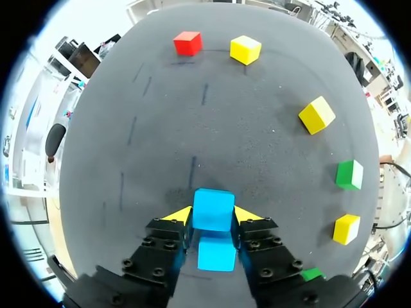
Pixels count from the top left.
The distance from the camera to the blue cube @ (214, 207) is 97 millimetres.
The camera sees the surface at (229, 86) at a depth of 144 millimetres.
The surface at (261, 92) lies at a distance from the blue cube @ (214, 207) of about 136 millimetres.
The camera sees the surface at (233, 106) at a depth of 139 millimetres.
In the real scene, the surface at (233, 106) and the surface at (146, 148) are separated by 106 millimetres, point to point.
